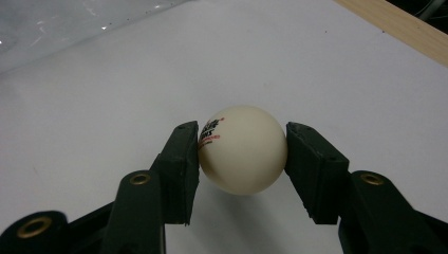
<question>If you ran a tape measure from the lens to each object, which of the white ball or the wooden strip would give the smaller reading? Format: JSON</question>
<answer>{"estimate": "the white ball"}</answer>
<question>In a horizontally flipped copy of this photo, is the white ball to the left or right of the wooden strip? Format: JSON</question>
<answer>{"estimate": "right"}</answer>
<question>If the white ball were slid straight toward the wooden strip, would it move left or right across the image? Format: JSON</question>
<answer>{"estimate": "right"}</answer>
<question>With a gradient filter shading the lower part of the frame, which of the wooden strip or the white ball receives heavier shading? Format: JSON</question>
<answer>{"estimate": "the white ball"}</answer>
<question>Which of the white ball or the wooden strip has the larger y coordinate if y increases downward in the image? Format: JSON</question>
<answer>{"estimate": "the white ball"}</answer>
